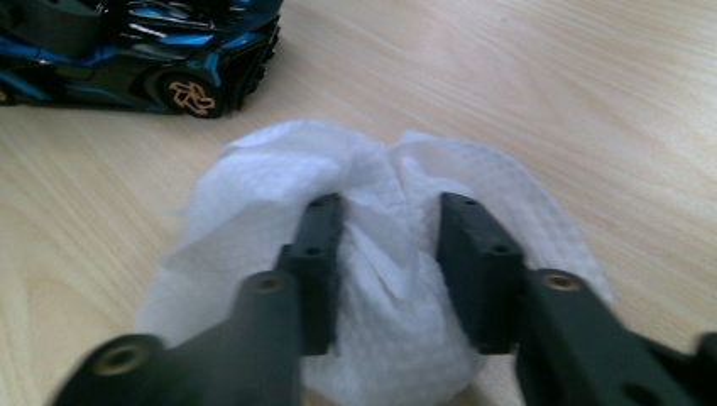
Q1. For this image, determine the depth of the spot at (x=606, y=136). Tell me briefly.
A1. I'd estimate 0.135m.

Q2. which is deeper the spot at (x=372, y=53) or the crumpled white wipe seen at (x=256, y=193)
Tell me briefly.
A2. Looks like the spot at (x=372, y=53).

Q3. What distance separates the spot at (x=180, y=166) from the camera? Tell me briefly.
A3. 0.134m or so.

